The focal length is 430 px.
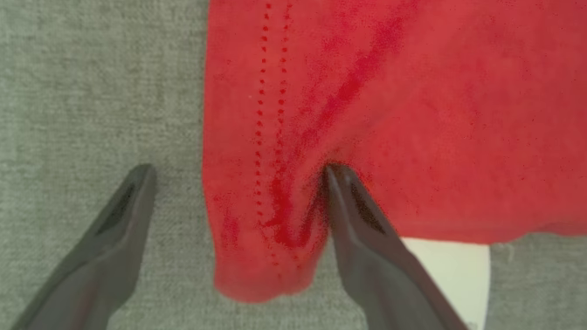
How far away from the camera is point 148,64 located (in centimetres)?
8.9

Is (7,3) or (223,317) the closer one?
(7,3)

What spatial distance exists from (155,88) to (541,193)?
0.097 meters

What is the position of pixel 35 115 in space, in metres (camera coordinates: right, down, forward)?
(-0.056, -0.011, 0.086)

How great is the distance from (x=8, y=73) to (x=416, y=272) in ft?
0.294

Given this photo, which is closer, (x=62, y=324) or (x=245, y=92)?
(x=62, y=324)

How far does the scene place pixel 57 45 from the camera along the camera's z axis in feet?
0.275

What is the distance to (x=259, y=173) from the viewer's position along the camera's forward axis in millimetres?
98

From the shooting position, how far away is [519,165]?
0.112 m

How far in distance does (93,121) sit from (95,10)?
2.4cm

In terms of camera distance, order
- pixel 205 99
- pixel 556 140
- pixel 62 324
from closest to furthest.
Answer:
pixel 62 324, pixel 205 99, pixel 556 140

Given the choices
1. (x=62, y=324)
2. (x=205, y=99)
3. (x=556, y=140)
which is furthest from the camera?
(x=556, y=140)

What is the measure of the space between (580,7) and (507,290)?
2.93 inches

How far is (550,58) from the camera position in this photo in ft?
0.364

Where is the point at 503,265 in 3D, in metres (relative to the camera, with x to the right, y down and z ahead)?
(0.054, 0.026, 0.120)

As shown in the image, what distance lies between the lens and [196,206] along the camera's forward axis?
3.87 inches

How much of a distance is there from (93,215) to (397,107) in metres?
0.075

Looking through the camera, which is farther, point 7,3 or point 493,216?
point 493,216

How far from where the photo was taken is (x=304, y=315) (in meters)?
0.110

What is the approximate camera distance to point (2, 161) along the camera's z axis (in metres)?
0.086

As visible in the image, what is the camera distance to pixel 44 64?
0.275 ft

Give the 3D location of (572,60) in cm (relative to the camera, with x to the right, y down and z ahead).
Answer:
(6.9, -2.6, 11.2)

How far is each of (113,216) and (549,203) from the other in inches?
4.08
